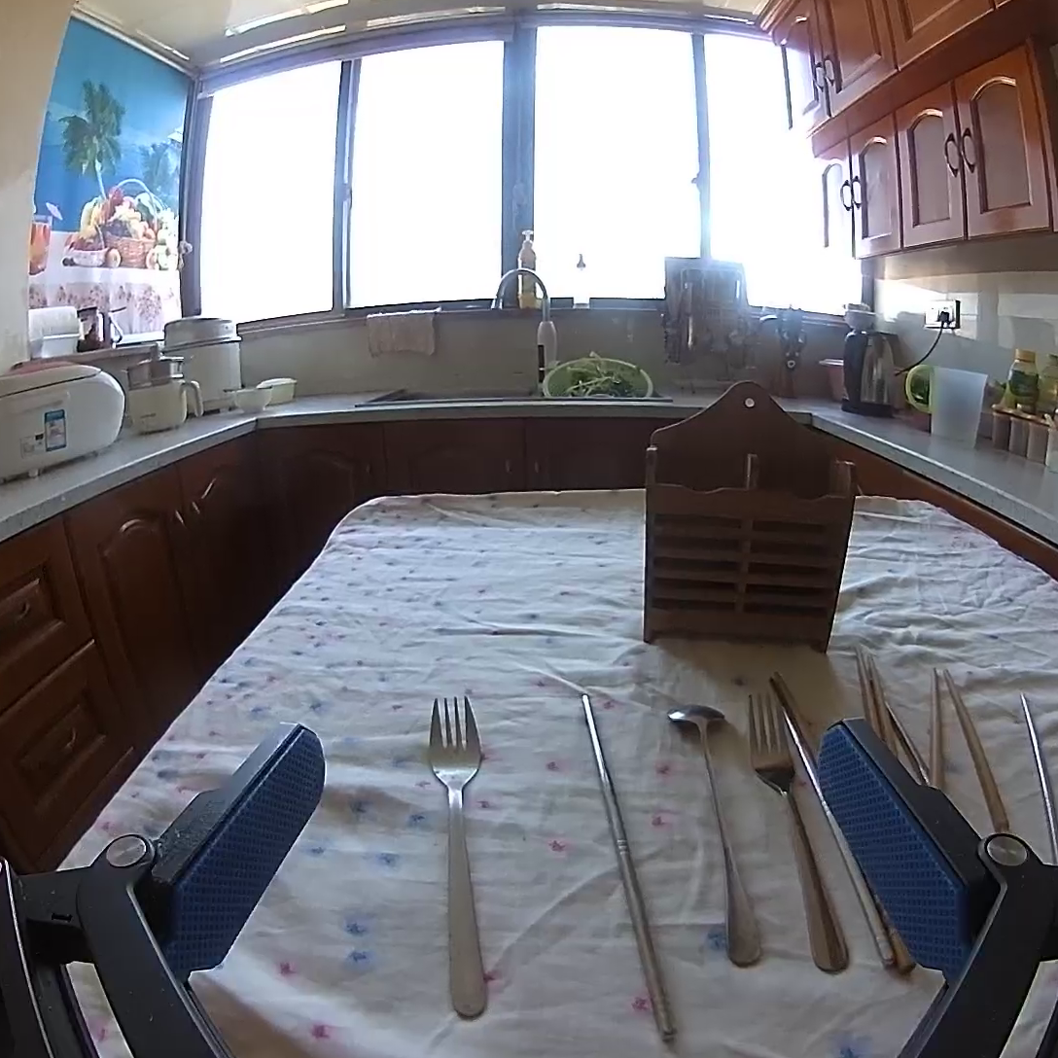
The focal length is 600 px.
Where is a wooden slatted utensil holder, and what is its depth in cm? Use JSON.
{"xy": [750, 499], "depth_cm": 39.0}
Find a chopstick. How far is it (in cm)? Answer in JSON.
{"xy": [609, 793], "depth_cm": 28.4}
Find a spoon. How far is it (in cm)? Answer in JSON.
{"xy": [744, 947], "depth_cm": 19.3}
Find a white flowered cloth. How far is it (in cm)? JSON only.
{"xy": [507, 600], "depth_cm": 49.9}
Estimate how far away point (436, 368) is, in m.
1.879
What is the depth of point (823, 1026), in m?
0.152
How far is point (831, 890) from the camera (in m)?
0.215
